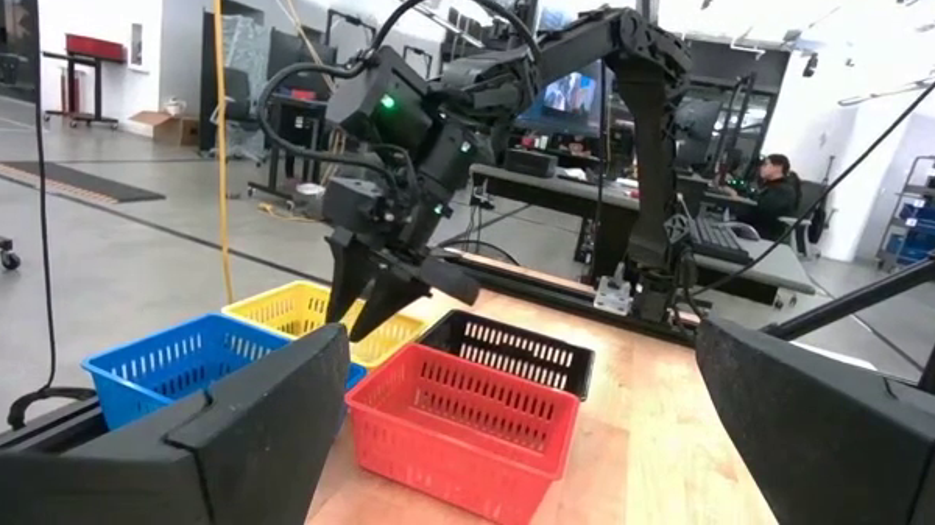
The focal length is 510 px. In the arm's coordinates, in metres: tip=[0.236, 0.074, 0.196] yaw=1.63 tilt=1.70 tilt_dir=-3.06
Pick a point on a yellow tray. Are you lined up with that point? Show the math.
Yellow tray: at (287, 309)
Going straight down, the gripper lands: below the picture
Error right in the picture ≈ -0.171 m
Error up in the picture ≈ 0.378 m
Picture right, in the arm's axes = (cos(yaw), sin(yaw)) = (cos(1.63), sin(1.63)) = (-0.059, 0.998)
Picture up, in the arm's axes = (-sin(yaw), cos(yaw)) = (-0.998, -0.059)
Move = error right × picture right + error up × picture up = -0.171 × (-0.059, 0.998) + 0.378 × (-0.998, -0.059) = (-0.367, -0.193) m
New position = tip + move = (0.236, 0.074) + (-0.367, -0.193) = (-0.131, -0.119) m
Length of the move = √((-0.367)² + (-0.193)²) = 0.415 m
Lined up (within 0.02 m)? 0.415 ≥ 0.02, so no
